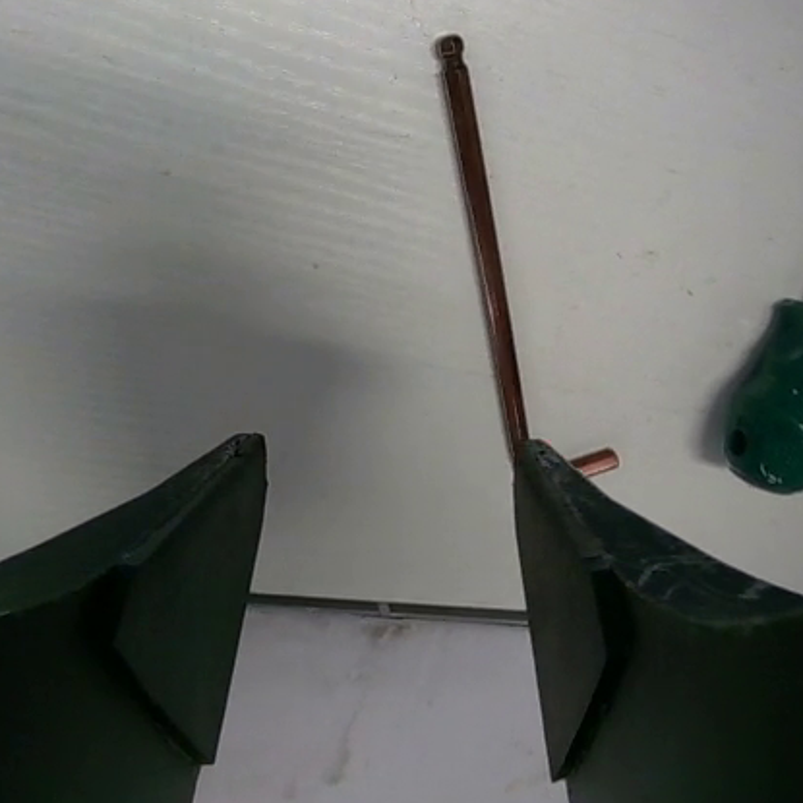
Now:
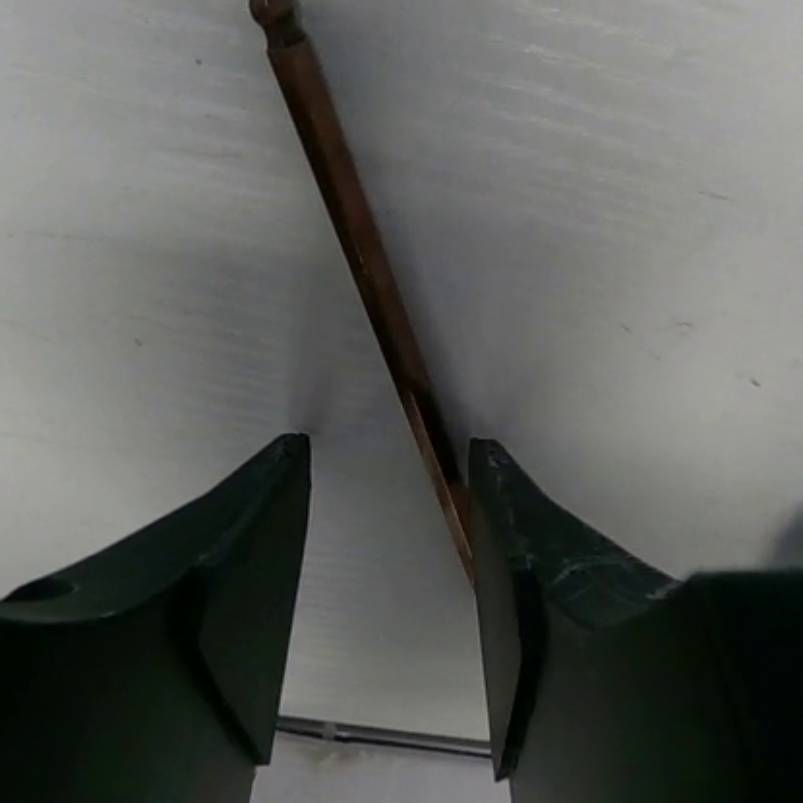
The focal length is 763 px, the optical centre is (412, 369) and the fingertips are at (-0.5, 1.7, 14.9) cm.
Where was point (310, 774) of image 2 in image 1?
[368, 652]
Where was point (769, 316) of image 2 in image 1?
[697, 248]
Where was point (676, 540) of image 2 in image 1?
[637, 414]
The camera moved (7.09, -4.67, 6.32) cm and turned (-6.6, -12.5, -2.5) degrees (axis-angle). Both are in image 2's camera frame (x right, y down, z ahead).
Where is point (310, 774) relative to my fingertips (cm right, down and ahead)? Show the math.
In image 1: (368, 652)
Lens distortion: small
With the camera's turn undone = (368, 652) rotated by (6.6, 12.5, 2.5) degrees = (524, 559)
Shift in y = 559 − 774 = -215 px
Pixels from centre = 559 − 369 = 190 px
Depth = (focal length × move down − pixels from centre × move ahead) ÷ shift = (763 × (-4.67) − 190 × 6.32) ÷ (-215) = (-3563.21 − 1200.8) ÷ (-215) = -4764.01 ÷ (-215) = 22.2 cm
Right of the camera ≈ -3.0 cm
Down from the camera ≈ 12.0 cm
From the fingertips = (right, down, depth) − fingertips = (-3.0, 12.0, 22.2) − (-0.5, 1.7, 14.9) = (-2.5, 10.3, 7.3) cm
Would the fingertips close on that exact spot? no
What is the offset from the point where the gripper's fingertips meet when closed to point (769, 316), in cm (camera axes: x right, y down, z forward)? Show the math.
In image 1: (697, 248)
Lens distortion: small
With the camera's turn undone = (697, 248) rotated by (6.6, 12.5, 2.5) degrees = (927, 154)
Shift in y = 154 − 316 = -162 px
Pixels from centre = 154 − 369 = -215 px
Depth = (focal length × move down − pixels from centre × move ahead) ÷ shift = (763 × (-4.67) − (-215) × 6.32) ÷ (-162) = (-3563.21 − (-1358.8)) ÷ (-162) = -2204.41 ÷ (-162) = 13.6 cm
Right of the camera = (x − centre x) × depth ÷ focal length = (769 − 412) × 13.6 ÷ 763 = 6.4 cm
Down from the camera = (y − centre y) × depth ÷ focal length = (316 − 369) × 13.6 ÷ 763 = -0.9 cm
From the fingertips = (right, down, depth) − fingertips = (6.4, -0.9, 13.6) − (-0.5, 1.7, 14.9) = (6.9, -2.6, -1.3) cm
Would the fingertips close on that exact spot? no
